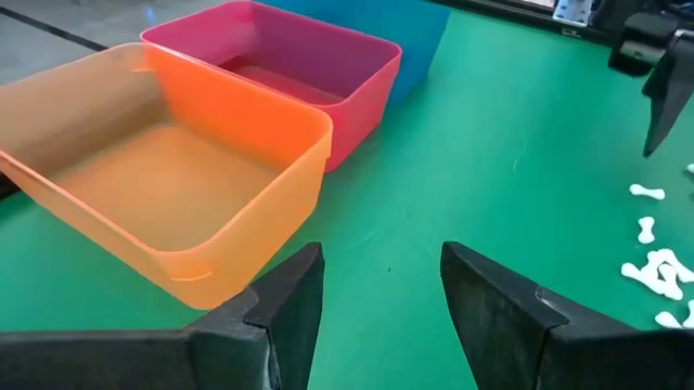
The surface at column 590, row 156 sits 12.9in from the camera.
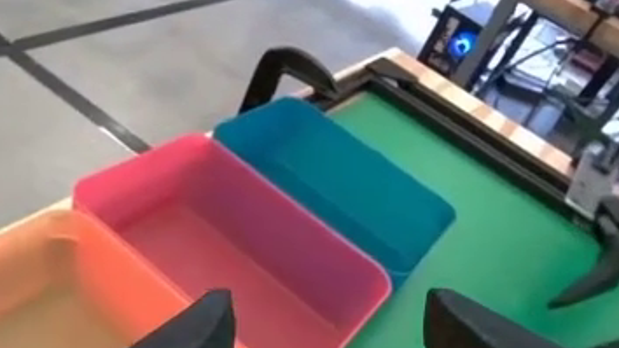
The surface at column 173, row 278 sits 15.4in from the camera.
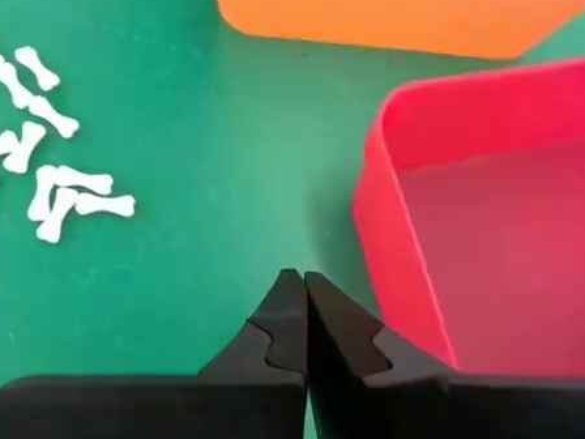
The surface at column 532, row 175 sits 8.5in from the camera.
